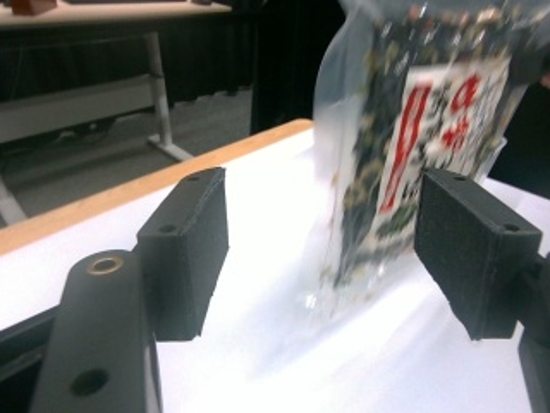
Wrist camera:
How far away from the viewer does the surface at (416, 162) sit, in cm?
roughly 21.3 cm
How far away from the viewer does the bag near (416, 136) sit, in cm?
roughly 20.0 cm
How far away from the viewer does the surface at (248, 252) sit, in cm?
roughly 41.4 cm
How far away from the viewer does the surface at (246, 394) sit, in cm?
roughly 28.1 cm
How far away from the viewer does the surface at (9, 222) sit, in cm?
roughly 142.6 cm
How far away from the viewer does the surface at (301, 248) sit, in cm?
roughly 42.3 cm
